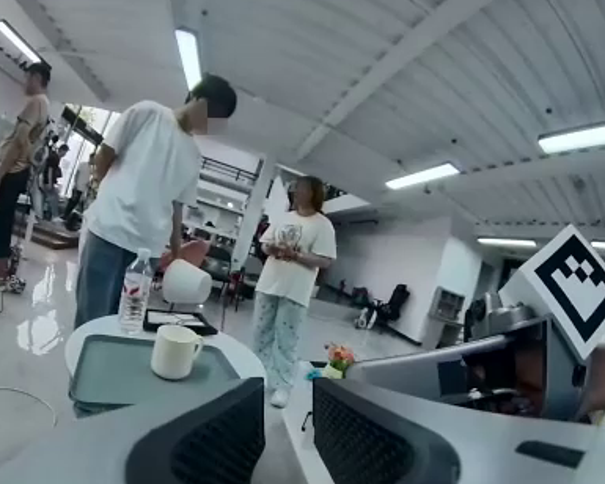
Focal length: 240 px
how about the point at column 242, row 190, is it farther than 3 m from the camera
1) Yes
2) No
1
Camera distance of the point at column 173, row 79?
1) 2.69 m
2) 1.88 m
1
Estimate the distance from the camera to the point at column 494, row 167.
1) 9.22 m
2) 2.60 m
3) 4.90 m
2
camera to the point at column 283, row 145 distance pls
1) 2.77 m
2) 4.15 m
3) 1.84 m
2
Which has more distance from the camera: the point at column 231, row 362 or the point at column 478, row 77?
1) the point at column 478, row 77
2) the point at column 231, row 362
1
